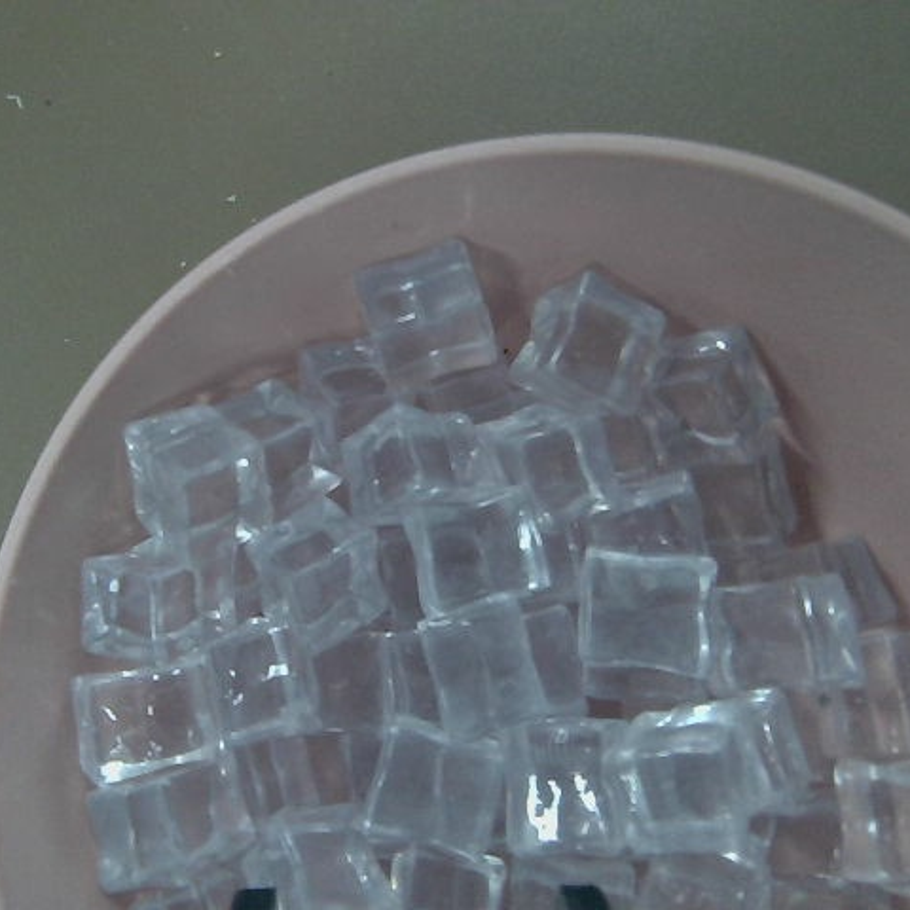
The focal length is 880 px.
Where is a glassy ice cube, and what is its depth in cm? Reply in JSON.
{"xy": [145, 721], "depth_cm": 17.3}
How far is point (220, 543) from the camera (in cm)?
17.6
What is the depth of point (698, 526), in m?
0.175
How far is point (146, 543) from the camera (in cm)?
17.4
